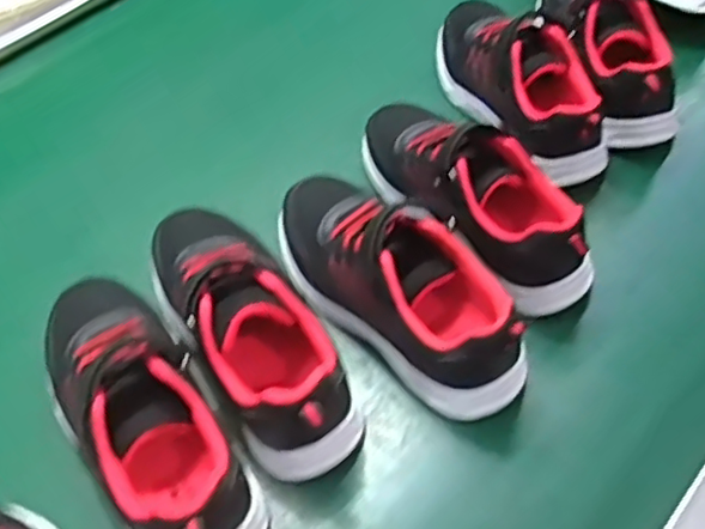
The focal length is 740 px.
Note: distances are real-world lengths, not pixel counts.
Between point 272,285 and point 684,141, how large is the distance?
0.41 metres

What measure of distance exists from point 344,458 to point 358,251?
0.14 metres

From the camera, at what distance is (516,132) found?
0.64 m

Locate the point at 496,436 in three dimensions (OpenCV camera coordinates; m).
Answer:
(0.096, 0.115, 0.492)

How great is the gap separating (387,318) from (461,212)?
10.5 cm

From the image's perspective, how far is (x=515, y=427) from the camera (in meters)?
0.49

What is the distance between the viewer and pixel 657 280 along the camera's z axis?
58.9 centimetres

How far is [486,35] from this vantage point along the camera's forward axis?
0.68 metres

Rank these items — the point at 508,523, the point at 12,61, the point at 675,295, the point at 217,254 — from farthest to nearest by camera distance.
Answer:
the point at 12,61, the point at 675,295, the point at 217,254, the point at 508,523

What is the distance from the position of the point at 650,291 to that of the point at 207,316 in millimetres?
349

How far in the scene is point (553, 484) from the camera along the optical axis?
474 millimetres

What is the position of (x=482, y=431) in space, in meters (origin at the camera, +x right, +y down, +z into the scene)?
(0.088, 0.113, 0.495)

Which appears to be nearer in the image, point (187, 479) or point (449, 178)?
point (187, 479)

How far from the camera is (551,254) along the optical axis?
0.50m

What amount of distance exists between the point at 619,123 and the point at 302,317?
332 millimetres

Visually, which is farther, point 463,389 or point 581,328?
point 581,328

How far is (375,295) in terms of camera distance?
496mm

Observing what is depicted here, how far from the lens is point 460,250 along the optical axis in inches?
19.91

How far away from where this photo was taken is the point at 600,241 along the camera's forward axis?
1.975 ft

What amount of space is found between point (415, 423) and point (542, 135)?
0.904 feet

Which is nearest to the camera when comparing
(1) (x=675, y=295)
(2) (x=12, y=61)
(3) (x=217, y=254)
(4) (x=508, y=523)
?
(4) (x=508, y=523)

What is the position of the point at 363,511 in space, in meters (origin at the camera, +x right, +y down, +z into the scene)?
(0.007, 0.159, 0.477)

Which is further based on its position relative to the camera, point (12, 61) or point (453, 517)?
point (12, 61)
